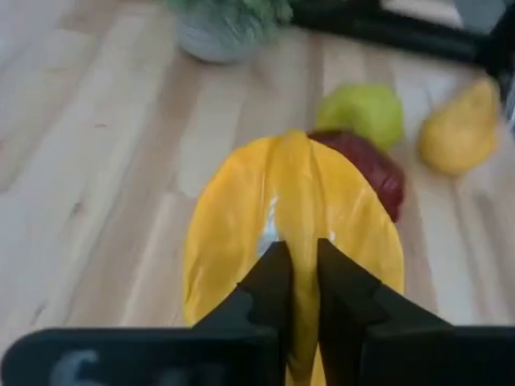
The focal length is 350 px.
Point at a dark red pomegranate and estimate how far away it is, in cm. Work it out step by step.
Position in the image: (384, 175)
Opposite edges: (332, 131), (401, 200)
Size in the image = √((401 − 332)² + (200 − 131)²) = 98 px
Actual size ≈ 7.0 cm
Depth = focal length × actual size / size in the image = 350 × 7.0 / 98 = 25.0 cm
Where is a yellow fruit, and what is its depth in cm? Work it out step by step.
Position in the image: (457, 137)
Opposite edges: (447, 104), (484, 157)
Size in the image = √((484 − 447)² + (157 − 104)²) = 65 px
Actual size ≈ 6.0 cm
Depth = focal length × actual size / size in the image = 350 × 6.0 / 65 = 32.3 cm
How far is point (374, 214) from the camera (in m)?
0.12
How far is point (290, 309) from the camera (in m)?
0.08
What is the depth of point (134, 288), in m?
0.23
